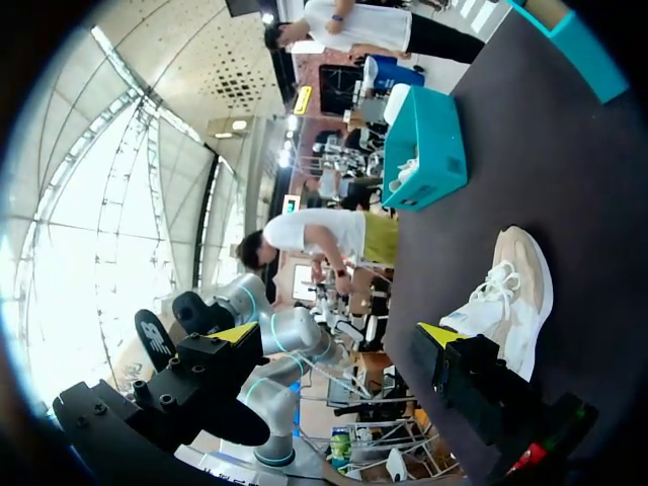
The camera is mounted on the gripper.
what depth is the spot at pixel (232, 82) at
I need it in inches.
Somewhere near 157 inches.
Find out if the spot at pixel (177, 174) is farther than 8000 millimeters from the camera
no
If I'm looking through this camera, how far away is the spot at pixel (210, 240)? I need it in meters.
Its depth is about 5.38 meters.
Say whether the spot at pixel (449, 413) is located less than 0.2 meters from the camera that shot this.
no
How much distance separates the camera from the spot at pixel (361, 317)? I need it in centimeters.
It's roughly 348 centimeters from the lens.
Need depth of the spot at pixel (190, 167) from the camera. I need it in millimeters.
That's 4310 millimeters.
